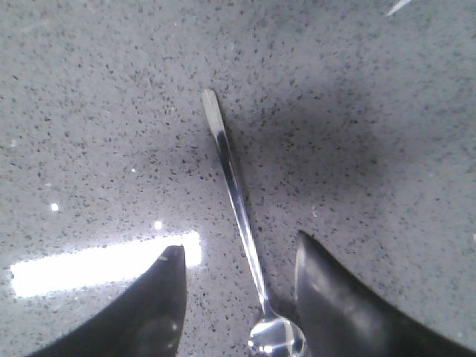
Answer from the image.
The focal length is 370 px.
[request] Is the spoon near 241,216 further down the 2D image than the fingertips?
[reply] No.
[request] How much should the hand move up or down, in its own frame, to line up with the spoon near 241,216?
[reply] 3.5 cm down.
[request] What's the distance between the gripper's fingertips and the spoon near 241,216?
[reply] About 11.0 cm.
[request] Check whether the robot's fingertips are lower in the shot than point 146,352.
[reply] No.
